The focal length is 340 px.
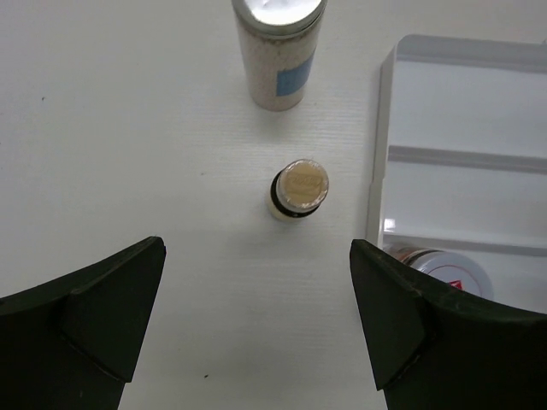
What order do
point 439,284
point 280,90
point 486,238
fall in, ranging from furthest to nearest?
1. point 486,238
2. point 280,90
3. point 439,284

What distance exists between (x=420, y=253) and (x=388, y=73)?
0.171m

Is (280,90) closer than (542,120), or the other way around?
(280,90)

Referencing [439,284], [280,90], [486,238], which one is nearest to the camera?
[439,284]

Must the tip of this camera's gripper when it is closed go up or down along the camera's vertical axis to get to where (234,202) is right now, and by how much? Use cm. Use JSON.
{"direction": "up", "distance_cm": 2.3}

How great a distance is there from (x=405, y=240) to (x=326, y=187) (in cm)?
18.2

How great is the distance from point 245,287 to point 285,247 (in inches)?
2.21

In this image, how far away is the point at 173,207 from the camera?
0.336m

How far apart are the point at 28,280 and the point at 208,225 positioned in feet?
0.628

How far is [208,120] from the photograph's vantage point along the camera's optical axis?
338 mm

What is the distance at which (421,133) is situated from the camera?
1.086 ft

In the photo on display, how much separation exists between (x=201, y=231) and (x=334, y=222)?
13.3cm

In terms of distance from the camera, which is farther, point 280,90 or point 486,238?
point 486,238

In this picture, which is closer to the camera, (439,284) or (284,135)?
(439,284)

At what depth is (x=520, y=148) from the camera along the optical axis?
0.328 metres

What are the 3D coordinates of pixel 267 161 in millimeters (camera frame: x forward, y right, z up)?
(336, 0, 46)

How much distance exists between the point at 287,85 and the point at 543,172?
268 mm

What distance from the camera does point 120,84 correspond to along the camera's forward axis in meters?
0.340

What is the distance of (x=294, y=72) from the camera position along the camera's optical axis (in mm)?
252

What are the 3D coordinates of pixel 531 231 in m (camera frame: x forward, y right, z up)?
(0.324, 0.258, -0.023)

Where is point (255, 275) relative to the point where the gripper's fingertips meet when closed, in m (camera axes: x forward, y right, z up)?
(0.183, -0.006, -0.050)

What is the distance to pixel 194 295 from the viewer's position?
0.333m

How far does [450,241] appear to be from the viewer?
0.326 m

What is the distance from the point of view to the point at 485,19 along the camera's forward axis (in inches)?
13.25

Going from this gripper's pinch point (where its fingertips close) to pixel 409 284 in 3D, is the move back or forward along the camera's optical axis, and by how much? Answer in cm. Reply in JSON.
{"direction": "back", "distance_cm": 5.7}

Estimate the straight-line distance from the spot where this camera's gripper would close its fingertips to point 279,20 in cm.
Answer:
13.1

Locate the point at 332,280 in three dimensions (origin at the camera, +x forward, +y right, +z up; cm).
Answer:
(33.1, 6.4, -7.1)
